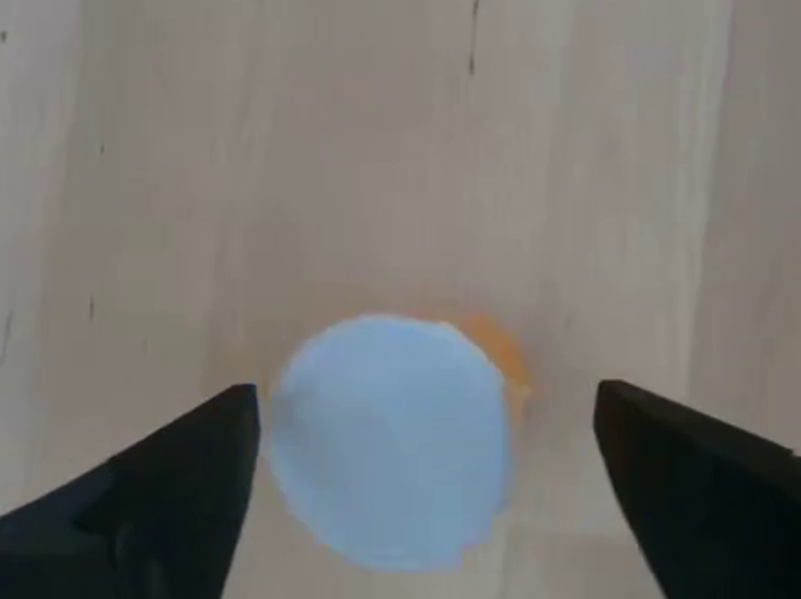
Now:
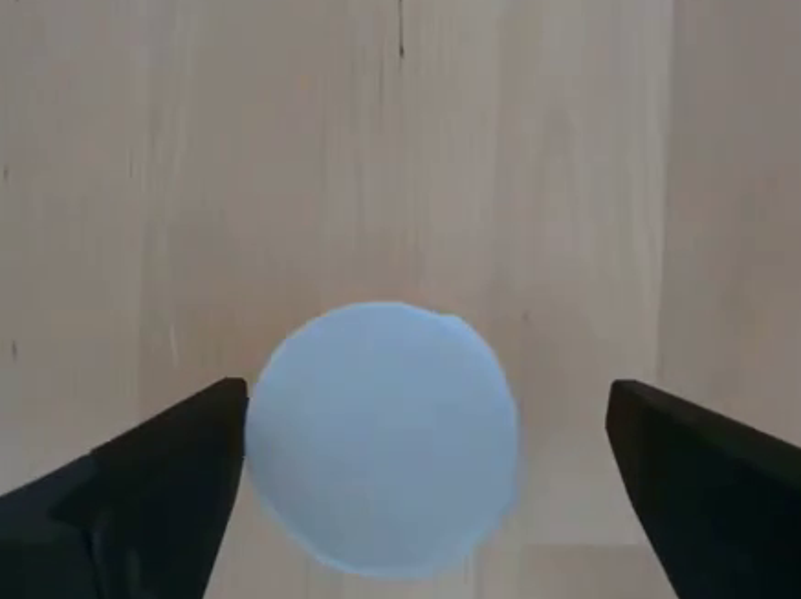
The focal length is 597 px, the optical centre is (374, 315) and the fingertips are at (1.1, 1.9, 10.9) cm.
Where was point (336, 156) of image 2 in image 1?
[403, 161]
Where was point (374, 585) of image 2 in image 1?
[392, 575]
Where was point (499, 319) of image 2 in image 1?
[540, 321]
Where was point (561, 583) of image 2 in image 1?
[573, 577]
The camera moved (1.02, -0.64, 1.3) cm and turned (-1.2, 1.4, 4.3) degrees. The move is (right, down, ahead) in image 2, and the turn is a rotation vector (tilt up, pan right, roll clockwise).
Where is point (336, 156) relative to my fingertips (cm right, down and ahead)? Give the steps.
Same point in image 1: (403, 161)
Lens distortion: small
With the camera's turn undone = (403, 161) rotated by (1.2, -1.4, -4.3) degrees = (376, 147)
Disparity in x = 376 - 336 = 40 px
Pixels from centre = 376 - 374 = 2 px
Depth = (focal length * move right - pixels from centre * move ahead) / disparity = (597 * 1.02 - 2 * 1.3) / 40 = (608.94 - 2.6) / 40 = 606.34 / 40 = 15.2 cm
Right of the camera = (x - centre x) * depth / focal length = (336 - 374) * 15.2 / 597 = -1.0 cm
Down from the camera = (y - centre y) * depth / focal length = (156 - 315) * 15.2 / 597 = -4.0 cm
Offset = (right, down, depth) - fingertips = (-1.0, -4.0, 15.2) - (1.1, 1.9, 10.9) = (-2.1, -5.9, 4.3) cm
Between the fingers? no
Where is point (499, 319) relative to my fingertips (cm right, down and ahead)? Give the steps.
Same point in image 1: (540, 321)
Lens distortion: small
With the camera's turn undone = (540, 321) rotated by (1.2, -1.4, -4.3) degrees = (524, 297)
Disparity in x = 524 - 499 = 25 px
Pixels from centre = 524 - 374 = 150 px
Depth = (focal length * move right - pixels from centre * move ahead) / disparity = (597 * 1.02 - 150 * 1.3) / 25 = (608.94 - 195) / 25 = 413.94 / 25 = 16.6 cm
Right of the camera = (x - centre x) * depth / focal length = (499 - 374) * 16.6 / 597 = 3.5 cm
Down from the camera = (y - centre y) * depth / focal length = (319 - 315) * 16.6 / 597 = 0.1 cm
Offset = (right, down, depth) - fingertips = (3.5, 0.1, 16.6) - (1.1, 1.9, 10.9) = (2.4, -1.8, 5.7) cm
Between the fingers? no
